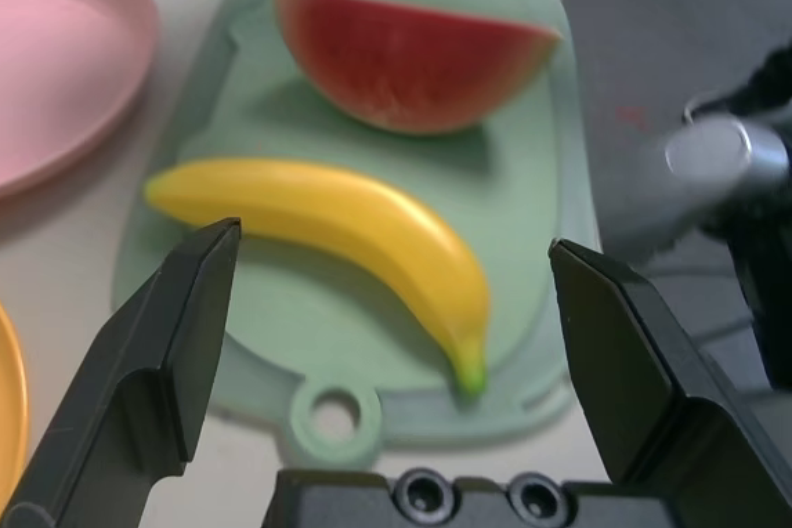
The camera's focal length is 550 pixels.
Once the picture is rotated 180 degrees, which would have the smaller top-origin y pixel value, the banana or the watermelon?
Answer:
the banana
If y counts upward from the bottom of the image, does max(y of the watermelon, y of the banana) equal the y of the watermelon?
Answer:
yes
